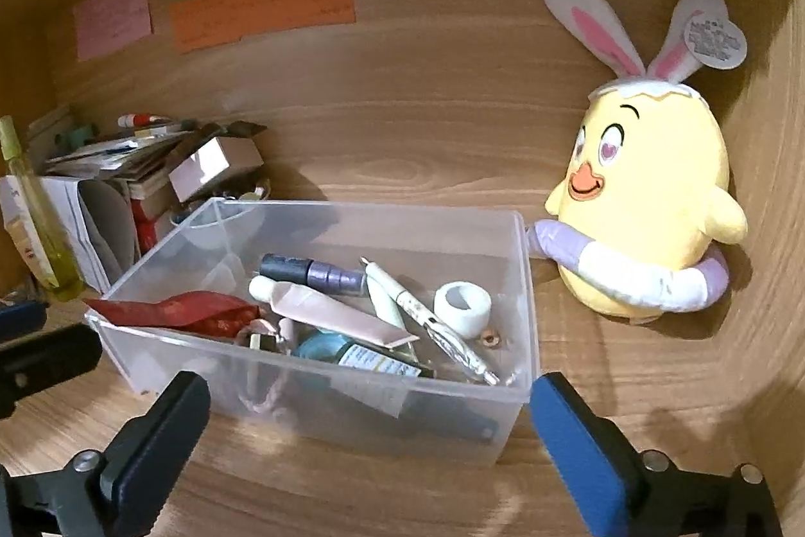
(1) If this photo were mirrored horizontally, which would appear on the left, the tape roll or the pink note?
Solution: the tape roll
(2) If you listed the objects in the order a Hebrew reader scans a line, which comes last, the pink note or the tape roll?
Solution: the pink note
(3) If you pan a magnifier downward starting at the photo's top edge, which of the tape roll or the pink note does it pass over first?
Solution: the pink note
